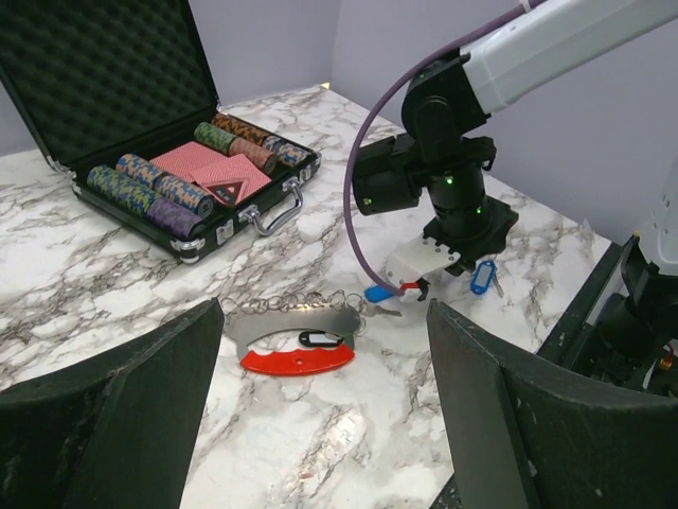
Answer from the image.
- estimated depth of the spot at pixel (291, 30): 86 cm
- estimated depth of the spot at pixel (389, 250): 59 cm
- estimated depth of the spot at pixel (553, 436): 6 cm
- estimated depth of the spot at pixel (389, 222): 64 cm
